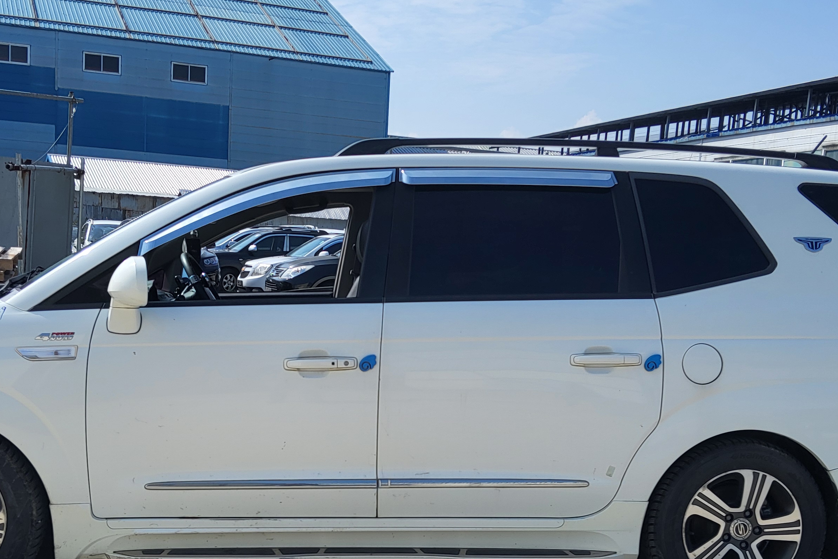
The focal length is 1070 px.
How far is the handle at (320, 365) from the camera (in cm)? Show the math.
Edge pixels: (283, 364), (358, 364)
Actual size ~ 27.0 cm
Apparent size = 358 - 283 = 75 px
Depth = focal length * actual size / apparent size = 1070 * 27.0 / 75 = 385.2 cm
